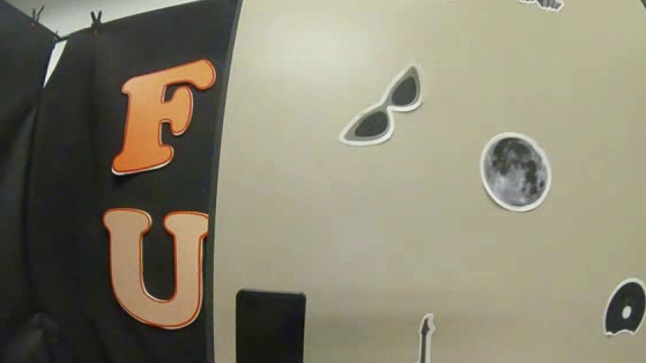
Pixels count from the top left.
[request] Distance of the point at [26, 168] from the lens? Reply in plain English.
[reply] About 827 mm.
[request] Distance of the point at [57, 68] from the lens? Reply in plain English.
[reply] About 945 mm.
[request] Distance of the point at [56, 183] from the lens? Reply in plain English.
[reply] About 872 mm.
